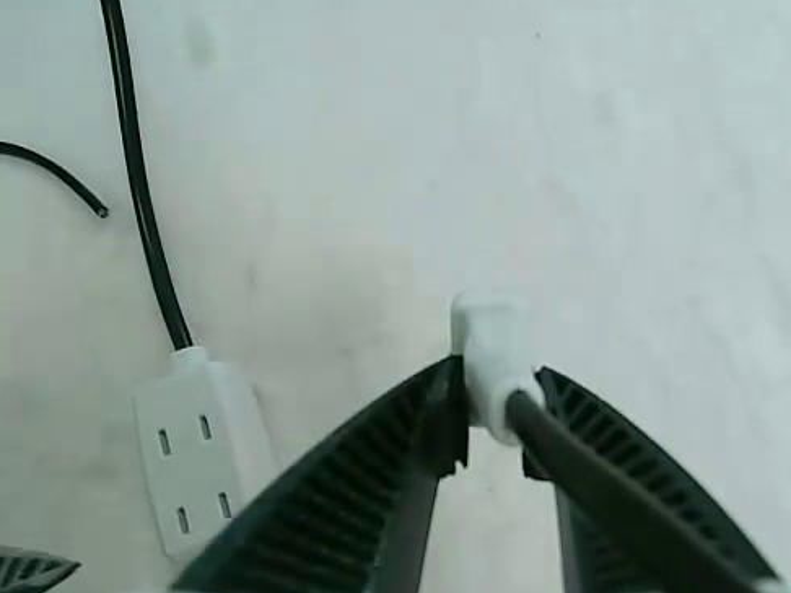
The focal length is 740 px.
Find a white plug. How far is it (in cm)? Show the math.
Position in the image: (487, 333)
Opposite edges: (465, 375), (532, 362)
Apparent size = sqrt((532 - 465)^2 + (375 - 362)^2) = 68 px
Real size: about 1.2 cm
Depth = focal length * real size / apparent size = 740 * 1.2 / 68 = 13.1 cm
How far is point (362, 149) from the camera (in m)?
0.231
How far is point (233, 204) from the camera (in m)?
0.234
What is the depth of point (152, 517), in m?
0.222
